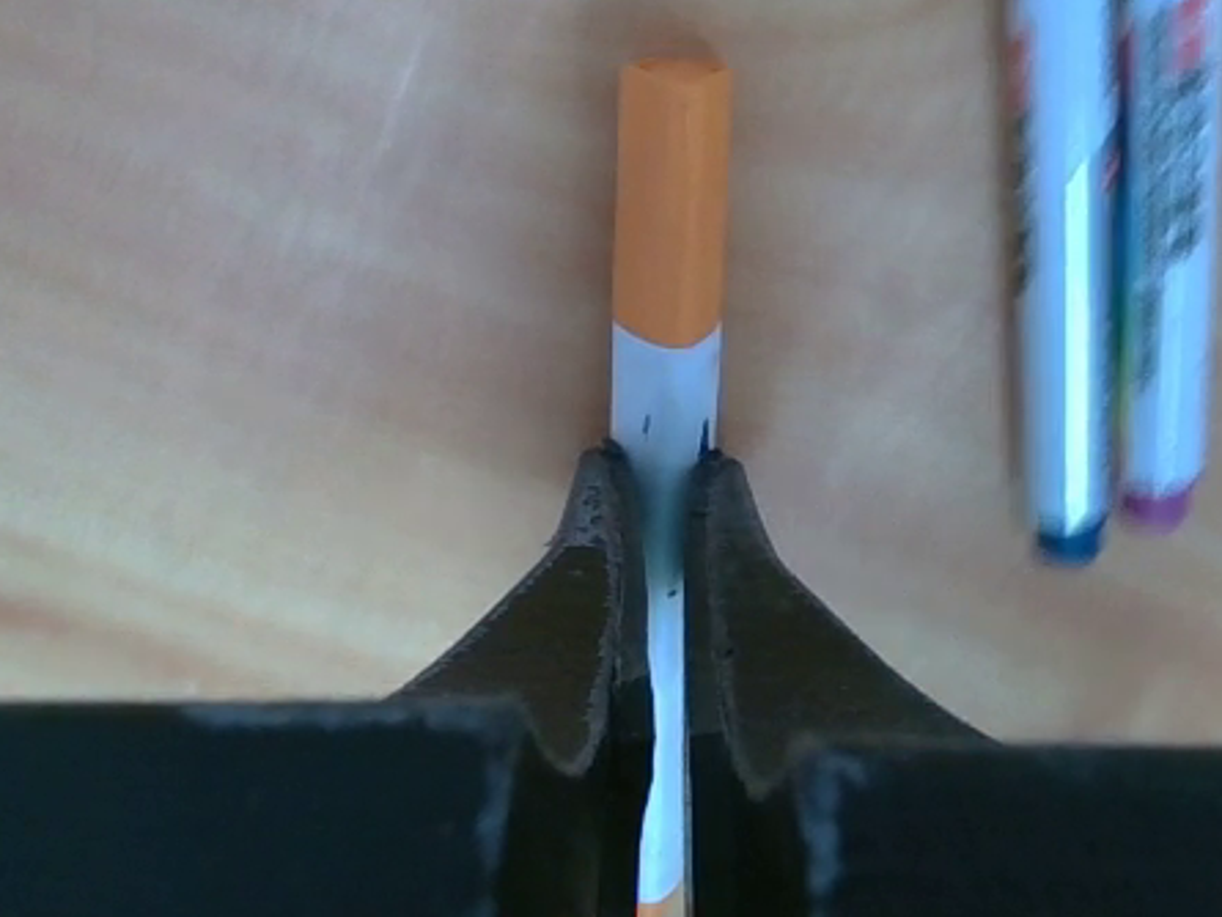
1. 0.9 inches wide hole, the orange cap at column 674, row 86 pass or not
Yes.
2. The orange cap at column 674, row 86, length end to end? Tell me briefly.
Approximately 1.2 inches.
3. Find the depth of the blue cap at column 1069, row 550. Tell me briefly.
5.9 inches from the camera.
